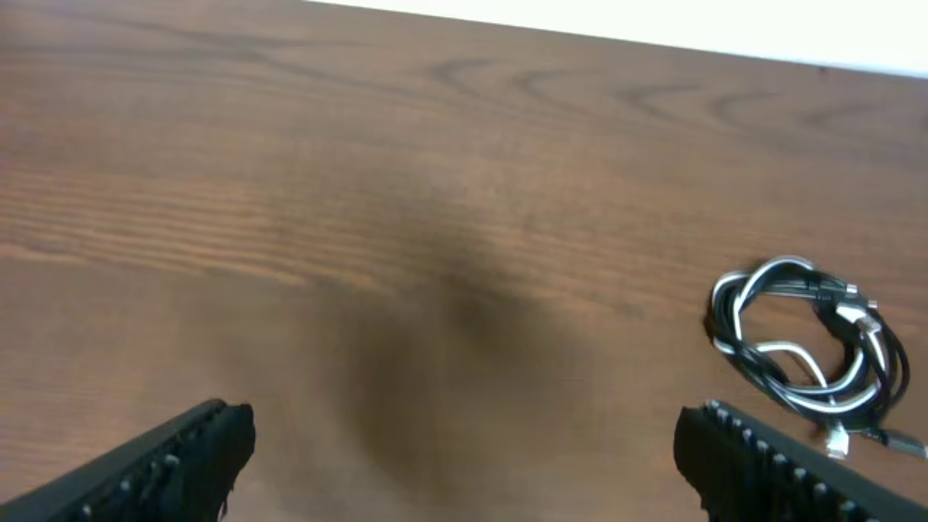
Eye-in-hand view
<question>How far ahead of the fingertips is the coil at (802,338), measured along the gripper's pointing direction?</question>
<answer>221 millimetres in the pointing direction.</answer>
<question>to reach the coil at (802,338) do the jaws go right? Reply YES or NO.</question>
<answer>YES</answer>
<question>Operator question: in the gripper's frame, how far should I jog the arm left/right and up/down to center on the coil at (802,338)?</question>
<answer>Shift 254 millimetres to the right and 135 millimetres down.</answer>
